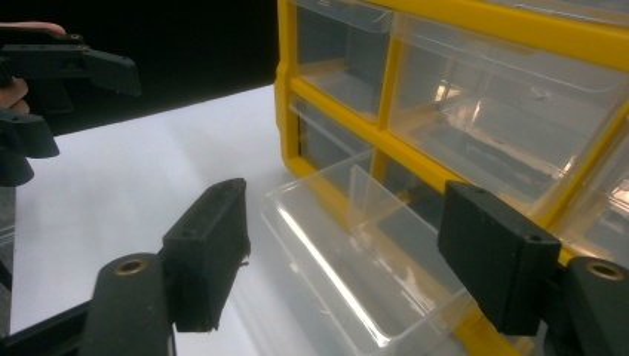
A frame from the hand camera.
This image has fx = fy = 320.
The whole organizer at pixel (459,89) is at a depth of 185 mm.
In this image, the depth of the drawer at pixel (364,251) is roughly 298 mm.
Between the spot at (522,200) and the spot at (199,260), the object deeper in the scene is the spot at (522,200).
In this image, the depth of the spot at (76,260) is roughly 290 mm.
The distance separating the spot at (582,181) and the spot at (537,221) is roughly 31 mm.
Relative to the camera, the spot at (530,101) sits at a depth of 155 mm.
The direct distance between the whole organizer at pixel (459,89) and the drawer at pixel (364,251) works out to 168 mm.
